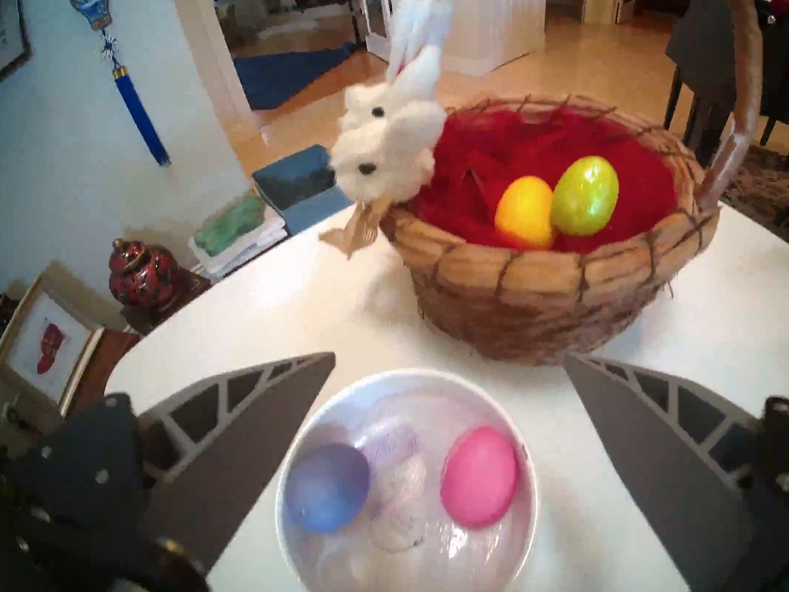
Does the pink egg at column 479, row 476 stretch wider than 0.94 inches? Yes.
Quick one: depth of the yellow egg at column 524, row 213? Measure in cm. 20.9
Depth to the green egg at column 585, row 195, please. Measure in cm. 18.6
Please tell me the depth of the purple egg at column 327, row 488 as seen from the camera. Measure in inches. 6.5
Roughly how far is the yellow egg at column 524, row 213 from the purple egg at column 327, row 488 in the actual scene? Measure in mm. 182
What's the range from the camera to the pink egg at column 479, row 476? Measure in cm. 17.1
